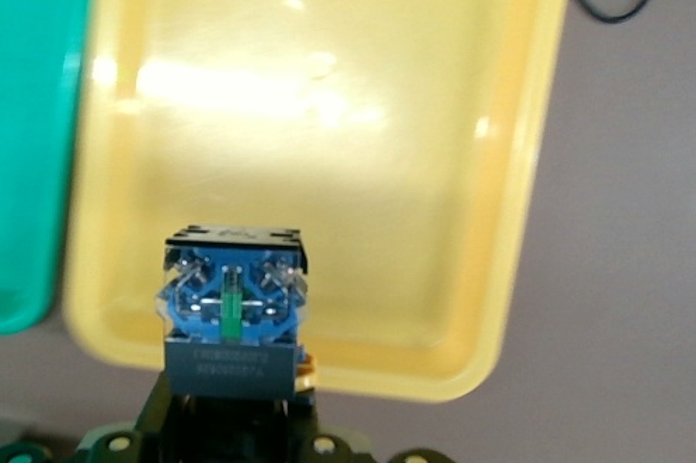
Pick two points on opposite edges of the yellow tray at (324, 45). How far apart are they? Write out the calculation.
Physical size ≈ 26.7 cm
Opposite edges: (84, 90), (539, 139)
Size in the image = √((539 - 84)² + (139 - 90)²) = 458 px
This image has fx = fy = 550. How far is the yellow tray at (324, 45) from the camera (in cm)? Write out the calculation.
Distance from the camera = focal length · physical size / size in the image = 550 · 26.7 / 458 = 32.1 cm
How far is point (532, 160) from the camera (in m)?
0.32
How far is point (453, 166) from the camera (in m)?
0.35
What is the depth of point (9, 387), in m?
0.36
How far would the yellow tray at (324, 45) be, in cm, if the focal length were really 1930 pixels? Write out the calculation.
Distance from the camera = focal length · physical size / size in the image = 1930 · 26.7 / 458 = 112.5 cm
